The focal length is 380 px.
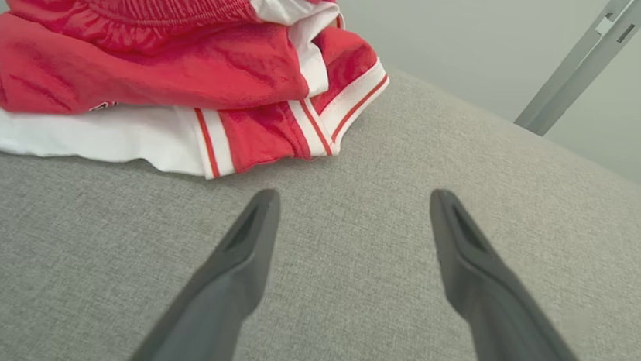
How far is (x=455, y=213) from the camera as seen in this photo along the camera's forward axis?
9.2cm

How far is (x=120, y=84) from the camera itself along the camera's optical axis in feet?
0.685

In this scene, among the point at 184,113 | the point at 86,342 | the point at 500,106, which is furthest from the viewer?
the point at 500,106

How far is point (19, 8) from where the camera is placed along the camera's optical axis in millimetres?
238

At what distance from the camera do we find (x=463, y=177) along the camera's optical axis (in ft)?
1.038

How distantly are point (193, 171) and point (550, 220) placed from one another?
0.942 ft

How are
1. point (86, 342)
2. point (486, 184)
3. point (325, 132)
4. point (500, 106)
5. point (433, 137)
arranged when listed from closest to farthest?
1. point (86, 342)
2. point (325, 132)
3. point (486, 184)
4. point (433, 137)
5. point (500, 106)

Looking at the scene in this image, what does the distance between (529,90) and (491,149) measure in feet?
1.490

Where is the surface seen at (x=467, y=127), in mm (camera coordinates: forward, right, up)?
(393, 155, 56)

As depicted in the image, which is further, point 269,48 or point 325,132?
point 325,132

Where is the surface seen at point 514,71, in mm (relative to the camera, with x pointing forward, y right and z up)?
(711, 376, 211)

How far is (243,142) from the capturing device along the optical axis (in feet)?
0.741

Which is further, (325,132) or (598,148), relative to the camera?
(598,148)

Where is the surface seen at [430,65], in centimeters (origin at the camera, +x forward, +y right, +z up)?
(74.1, 21.8, 22.9)

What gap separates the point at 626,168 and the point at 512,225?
2.314ft

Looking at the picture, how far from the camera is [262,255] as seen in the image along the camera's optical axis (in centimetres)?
8.8

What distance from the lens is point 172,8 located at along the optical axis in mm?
202

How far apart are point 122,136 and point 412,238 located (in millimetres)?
188

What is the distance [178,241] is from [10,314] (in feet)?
0.243

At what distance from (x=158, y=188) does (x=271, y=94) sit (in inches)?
3.31

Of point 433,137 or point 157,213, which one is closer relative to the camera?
point 157,213

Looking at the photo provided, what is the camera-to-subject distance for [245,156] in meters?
0.223

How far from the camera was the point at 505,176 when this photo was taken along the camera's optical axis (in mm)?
342
